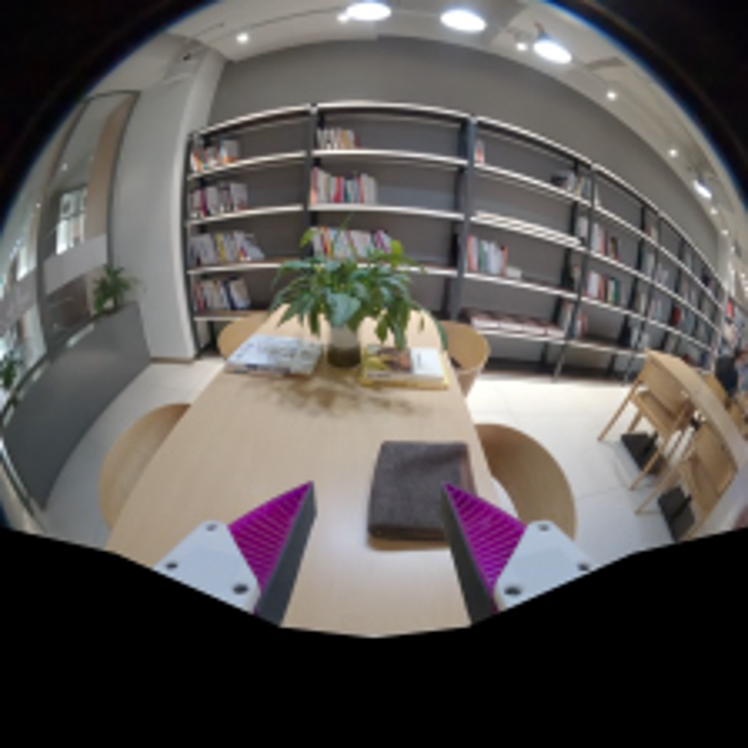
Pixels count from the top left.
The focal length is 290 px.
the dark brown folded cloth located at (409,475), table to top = 0.054 m
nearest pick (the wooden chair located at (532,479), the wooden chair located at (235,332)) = the wooden chair located at (532,479)
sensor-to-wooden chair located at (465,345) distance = 1.200 m
